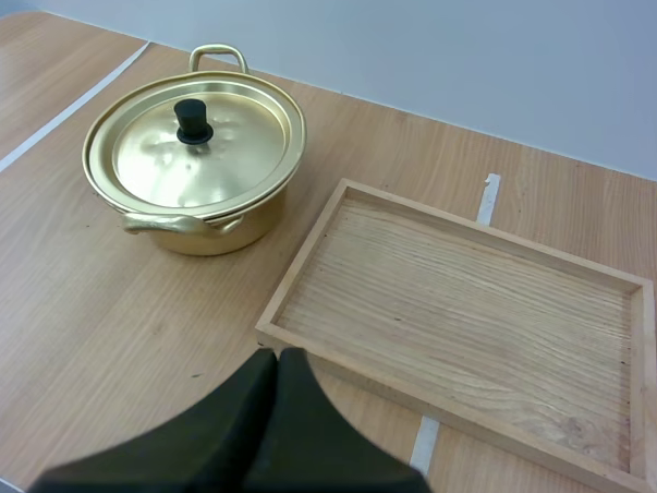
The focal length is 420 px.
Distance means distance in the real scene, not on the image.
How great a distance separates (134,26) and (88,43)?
6.2 centimetres

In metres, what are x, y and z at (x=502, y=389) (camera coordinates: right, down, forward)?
(0.119, 0.098, 0.286)

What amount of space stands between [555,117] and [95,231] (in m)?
0.44

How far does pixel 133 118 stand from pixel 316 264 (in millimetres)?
195

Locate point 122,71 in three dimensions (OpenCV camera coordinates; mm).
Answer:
(-246, -209, 502)

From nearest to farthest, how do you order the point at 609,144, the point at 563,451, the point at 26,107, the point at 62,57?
1. the point at 563,451
2. the point at 609,144
3. the point at 26,107
4. the point at 62,57

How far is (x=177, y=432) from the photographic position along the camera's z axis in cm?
6.7

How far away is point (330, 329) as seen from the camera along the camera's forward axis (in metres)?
0.31

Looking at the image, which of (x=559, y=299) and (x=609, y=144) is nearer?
(x=559, y=299)

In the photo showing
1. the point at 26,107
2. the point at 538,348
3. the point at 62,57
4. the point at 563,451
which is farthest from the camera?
the point at 62,57

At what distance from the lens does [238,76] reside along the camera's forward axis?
1.225 ft

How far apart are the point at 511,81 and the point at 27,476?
490 millimetres

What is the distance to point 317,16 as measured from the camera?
430 mm

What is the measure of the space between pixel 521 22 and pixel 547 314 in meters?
0.25

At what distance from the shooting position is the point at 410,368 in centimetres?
29.2

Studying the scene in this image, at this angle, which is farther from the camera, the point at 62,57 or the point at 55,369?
the point at 62,57

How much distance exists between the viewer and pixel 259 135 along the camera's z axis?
13.14 inches

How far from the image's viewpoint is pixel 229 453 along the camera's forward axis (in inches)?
2.47

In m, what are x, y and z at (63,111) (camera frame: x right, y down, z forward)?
(-0.288, -0.146, 0.456)

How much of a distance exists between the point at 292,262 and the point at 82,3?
0.49m

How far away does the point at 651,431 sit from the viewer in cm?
25.7

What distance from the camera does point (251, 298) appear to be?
1.085 ft

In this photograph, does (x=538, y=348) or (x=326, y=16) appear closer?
(x=538, y=348)
